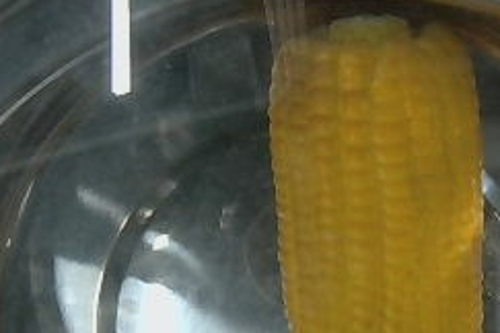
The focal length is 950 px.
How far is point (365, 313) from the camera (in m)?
0.223
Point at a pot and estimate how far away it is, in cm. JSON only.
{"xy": [15, 325], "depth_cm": 25.2}
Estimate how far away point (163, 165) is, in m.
0.265
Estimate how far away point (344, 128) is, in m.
0.212
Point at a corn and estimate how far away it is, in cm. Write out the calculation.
Position in the image: (377, 153)
Edge pixels: (278, 229), (482, 229)
Apparent size = 482 - 278 = 204 px
True size ≈ 4.9 cm
Depth = focal length × true size / apparent size = 950 × 4.9 / 204 = 22.8 cm
